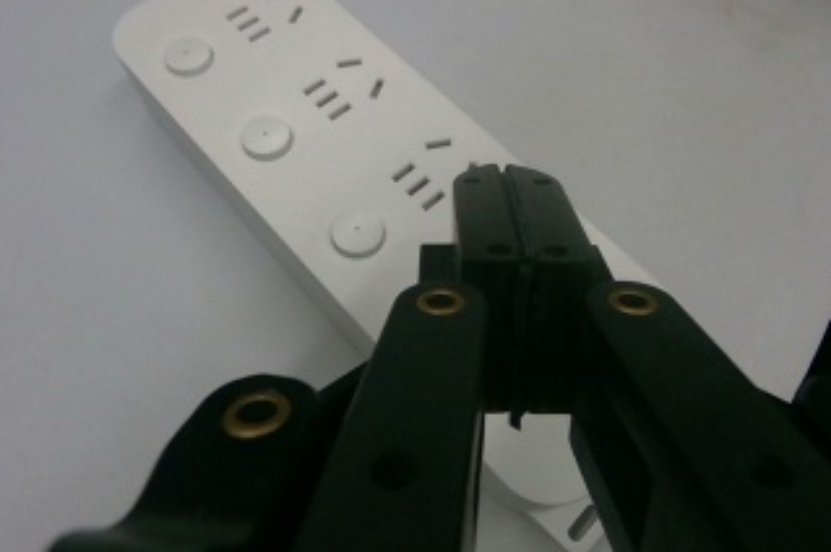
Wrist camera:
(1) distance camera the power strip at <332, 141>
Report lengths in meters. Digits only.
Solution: 0.168
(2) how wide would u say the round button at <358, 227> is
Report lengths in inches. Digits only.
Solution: 0.6
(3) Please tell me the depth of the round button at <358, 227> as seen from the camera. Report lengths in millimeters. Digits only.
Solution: 155
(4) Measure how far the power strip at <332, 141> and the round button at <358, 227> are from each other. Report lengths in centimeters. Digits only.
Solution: 3.1
